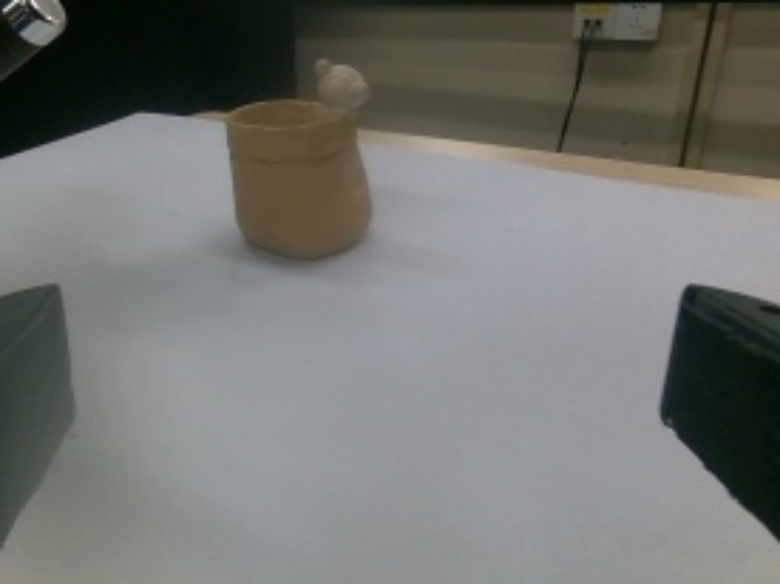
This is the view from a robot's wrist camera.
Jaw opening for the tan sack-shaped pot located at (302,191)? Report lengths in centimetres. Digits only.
7.8
